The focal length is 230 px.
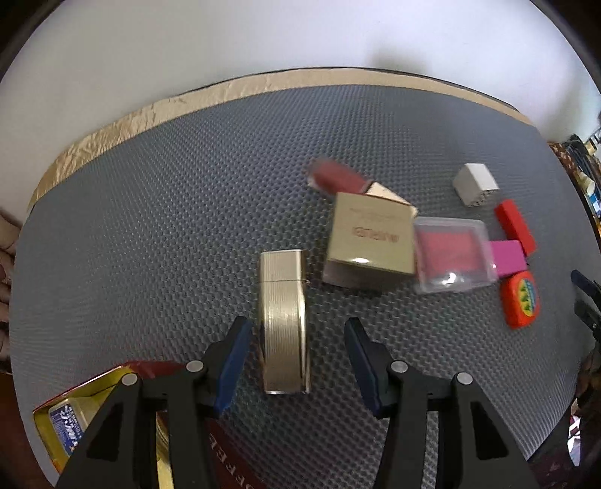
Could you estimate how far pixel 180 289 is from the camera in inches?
6.01

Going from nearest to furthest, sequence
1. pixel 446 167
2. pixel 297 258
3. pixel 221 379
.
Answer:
pixel 221 379
pixel 297 258
pixel 446 167

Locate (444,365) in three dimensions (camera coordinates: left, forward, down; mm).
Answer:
(-109, 129, 78)

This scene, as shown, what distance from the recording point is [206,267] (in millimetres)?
157

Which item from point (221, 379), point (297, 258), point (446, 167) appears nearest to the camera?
point (221, 379)

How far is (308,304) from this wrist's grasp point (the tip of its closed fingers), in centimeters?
1.9

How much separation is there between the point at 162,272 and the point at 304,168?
0.143m

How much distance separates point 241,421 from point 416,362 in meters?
0.124

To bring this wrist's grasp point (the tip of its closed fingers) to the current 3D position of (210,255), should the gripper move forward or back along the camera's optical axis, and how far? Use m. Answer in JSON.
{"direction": "forward", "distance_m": 0.028}

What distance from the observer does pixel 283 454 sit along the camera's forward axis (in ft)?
0.370

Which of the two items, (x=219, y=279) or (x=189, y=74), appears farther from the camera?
(x=189, y=74)

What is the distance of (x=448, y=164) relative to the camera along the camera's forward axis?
189 millimetres

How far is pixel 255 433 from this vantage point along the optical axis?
11.8 centimetres

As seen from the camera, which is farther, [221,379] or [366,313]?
[366,313]

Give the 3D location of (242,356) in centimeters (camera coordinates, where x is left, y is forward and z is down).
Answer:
(2.3, 9.0, 4.2)

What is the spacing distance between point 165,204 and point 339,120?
189 millimetres

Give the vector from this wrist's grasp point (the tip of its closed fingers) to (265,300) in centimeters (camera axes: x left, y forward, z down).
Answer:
(1.7, -0.5, -1.1)

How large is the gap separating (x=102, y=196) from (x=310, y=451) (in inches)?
12.33

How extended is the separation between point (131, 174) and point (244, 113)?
0.466 ft

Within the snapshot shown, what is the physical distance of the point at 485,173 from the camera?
14.5cm

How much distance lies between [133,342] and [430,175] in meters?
0.295

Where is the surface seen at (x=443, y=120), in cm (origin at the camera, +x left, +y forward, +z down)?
(-19.1, 21.4, -17.8)

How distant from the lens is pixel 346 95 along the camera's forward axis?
22.4 centimetres

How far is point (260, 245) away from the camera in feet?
0.527

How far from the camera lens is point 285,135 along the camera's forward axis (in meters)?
0.198

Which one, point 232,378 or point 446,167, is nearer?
point 232,378

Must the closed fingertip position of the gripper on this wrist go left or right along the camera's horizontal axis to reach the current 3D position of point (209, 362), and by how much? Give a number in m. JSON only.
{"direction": "left", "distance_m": 0.032}
